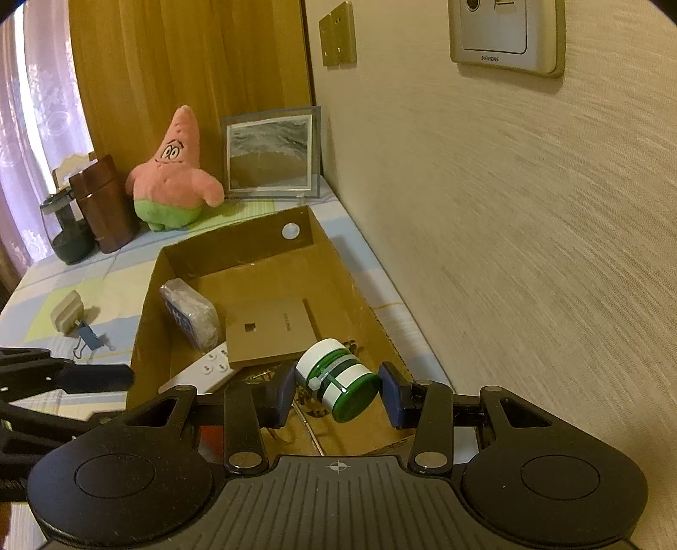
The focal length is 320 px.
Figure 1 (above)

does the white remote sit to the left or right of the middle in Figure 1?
Left

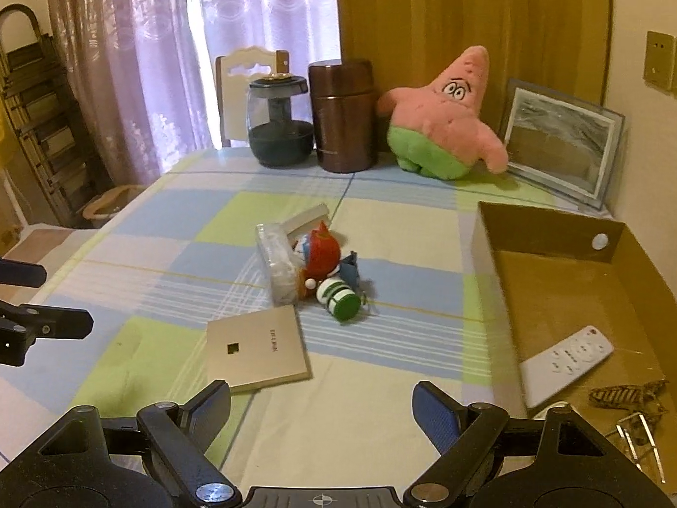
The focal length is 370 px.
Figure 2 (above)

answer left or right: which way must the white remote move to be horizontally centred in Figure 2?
Left

